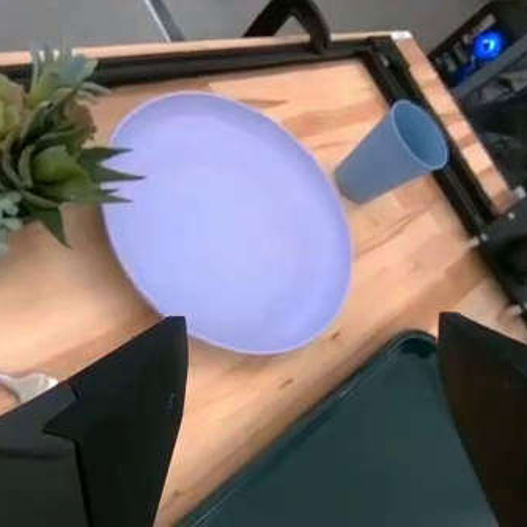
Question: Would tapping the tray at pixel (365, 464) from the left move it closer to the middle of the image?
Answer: No

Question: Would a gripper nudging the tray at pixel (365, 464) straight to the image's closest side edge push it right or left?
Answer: Right

